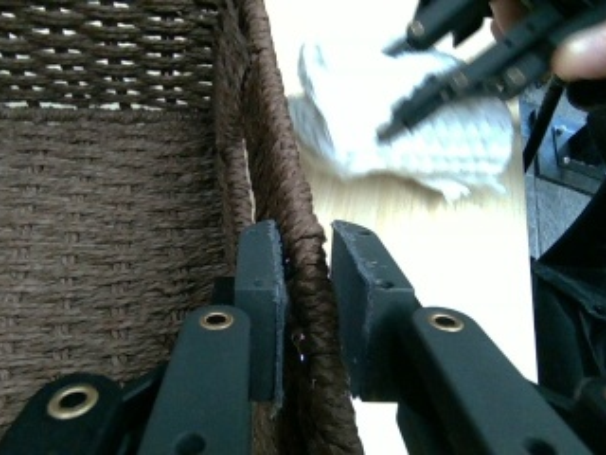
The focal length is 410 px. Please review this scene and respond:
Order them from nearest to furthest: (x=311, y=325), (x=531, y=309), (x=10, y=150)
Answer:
(x=311, y=325), (x=10, y=150), (x=531, y=309)

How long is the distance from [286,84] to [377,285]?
26.1 cm

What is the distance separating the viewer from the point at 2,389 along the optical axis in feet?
0.547

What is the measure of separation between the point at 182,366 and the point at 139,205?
180 millimetres

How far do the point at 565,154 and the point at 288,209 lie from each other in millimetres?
1500

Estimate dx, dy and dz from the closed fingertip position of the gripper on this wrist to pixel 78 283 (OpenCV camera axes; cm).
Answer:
(-11.1, 2.0, 8.1)

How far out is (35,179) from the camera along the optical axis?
0.705 feet

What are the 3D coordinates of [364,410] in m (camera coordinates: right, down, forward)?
(0.030, 0.090, 0.204)

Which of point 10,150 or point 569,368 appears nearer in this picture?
point 10,150

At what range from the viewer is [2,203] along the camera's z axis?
0.205 meters

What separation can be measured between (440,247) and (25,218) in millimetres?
241

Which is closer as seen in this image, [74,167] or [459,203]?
[74,167]

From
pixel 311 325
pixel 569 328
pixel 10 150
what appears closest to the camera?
pixel 311 325

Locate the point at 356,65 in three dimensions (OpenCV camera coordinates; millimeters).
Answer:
(29, -89, 227)

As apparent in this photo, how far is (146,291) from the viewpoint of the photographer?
20.0 cm

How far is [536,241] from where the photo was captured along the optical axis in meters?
1.206

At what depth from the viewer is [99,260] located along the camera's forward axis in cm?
20.2

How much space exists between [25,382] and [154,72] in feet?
0.573

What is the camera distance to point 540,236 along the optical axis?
1219 mm

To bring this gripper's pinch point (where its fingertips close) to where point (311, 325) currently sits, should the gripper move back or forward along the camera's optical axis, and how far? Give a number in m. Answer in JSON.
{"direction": "back", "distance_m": 0.023}

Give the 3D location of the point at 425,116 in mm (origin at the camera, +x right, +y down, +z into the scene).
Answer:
(63, -58, 221)

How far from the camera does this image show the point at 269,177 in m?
0.133

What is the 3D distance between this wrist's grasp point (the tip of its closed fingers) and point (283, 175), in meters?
0.025

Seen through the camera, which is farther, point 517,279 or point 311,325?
point 517,279

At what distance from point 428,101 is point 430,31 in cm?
3.9

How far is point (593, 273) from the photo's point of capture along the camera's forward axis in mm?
381

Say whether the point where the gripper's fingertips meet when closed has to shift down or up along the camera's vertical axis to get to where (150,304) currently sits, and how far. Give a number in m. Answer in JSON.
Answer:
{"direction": "down", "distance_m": 0.030}
